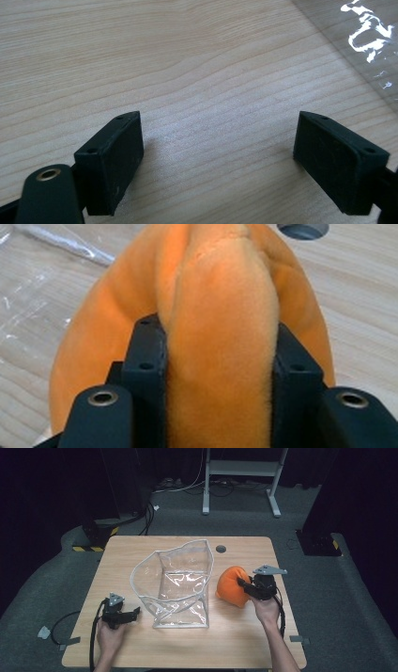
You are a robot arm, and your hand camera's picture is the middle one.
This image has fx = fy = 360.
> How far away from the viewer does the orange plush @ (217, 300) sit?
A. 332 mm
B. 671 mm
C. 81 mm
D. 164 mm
C.
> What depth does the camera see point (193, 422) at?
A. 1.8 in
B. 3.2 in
B.
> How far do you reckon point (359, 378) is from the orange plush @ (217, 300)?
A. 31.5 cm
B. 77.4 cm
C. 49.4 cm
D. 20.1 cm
D.
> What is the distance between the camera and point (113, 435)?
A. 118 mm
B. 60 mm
B.
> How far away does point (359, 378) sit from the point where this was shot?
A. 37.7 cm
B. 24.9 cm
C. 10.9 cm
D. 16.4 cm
B.
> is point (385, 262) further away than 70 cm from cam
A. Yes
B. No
B.
